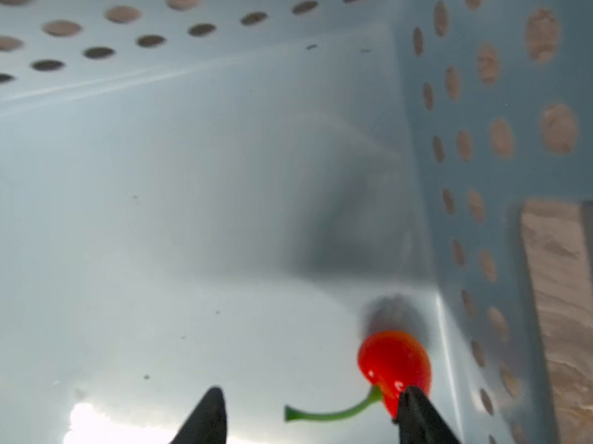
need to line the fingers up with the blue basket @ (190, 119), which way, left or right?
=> Left, no doubt.
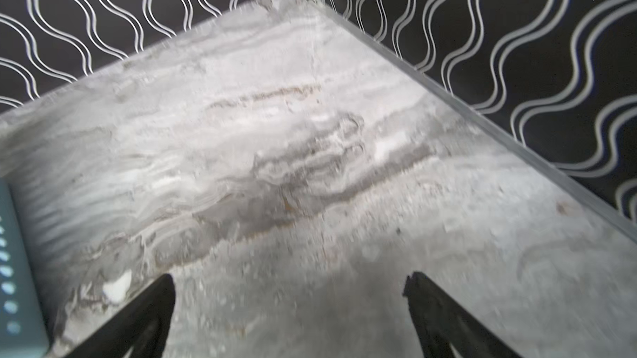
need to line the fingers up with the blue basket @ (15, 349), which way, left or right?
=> Left, no doubt.
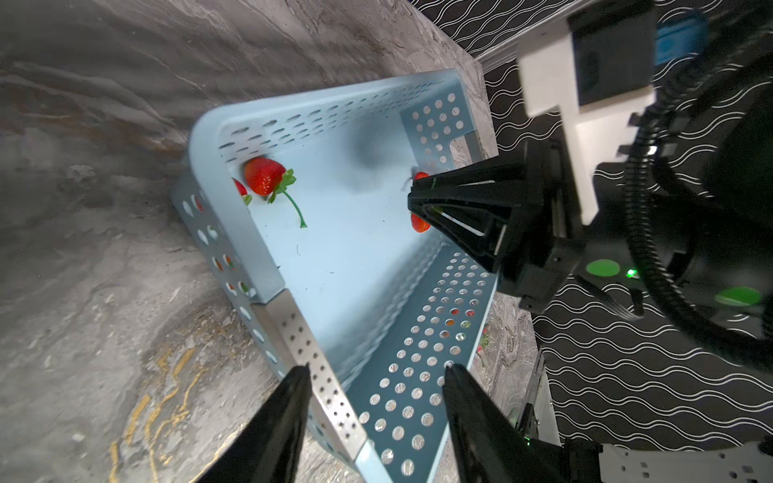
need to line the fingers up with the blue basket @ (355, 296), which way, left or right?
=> Left, no doubt.
